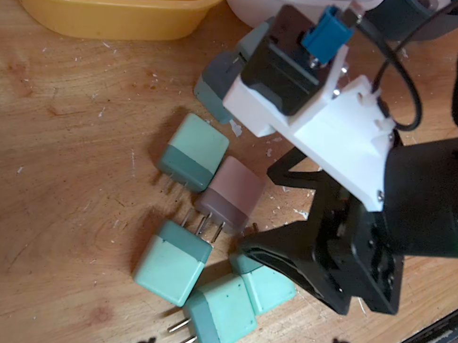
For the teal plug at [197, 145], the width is 40 millimeters.
